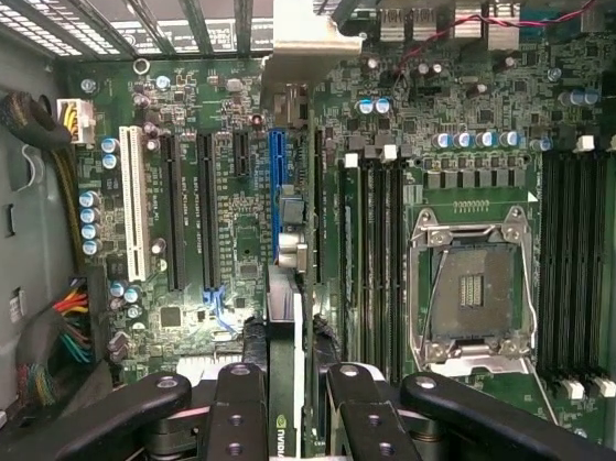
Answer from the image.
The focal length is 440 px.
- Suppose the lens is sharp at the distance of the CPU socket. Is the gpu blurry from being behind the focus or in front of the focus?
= in front of the focus
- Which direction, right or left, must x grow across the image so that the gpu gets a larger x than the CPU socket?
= left
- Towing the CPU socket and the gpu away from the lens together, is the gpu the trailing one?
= yes
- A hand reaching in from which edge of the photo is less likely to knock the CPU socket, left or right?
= left
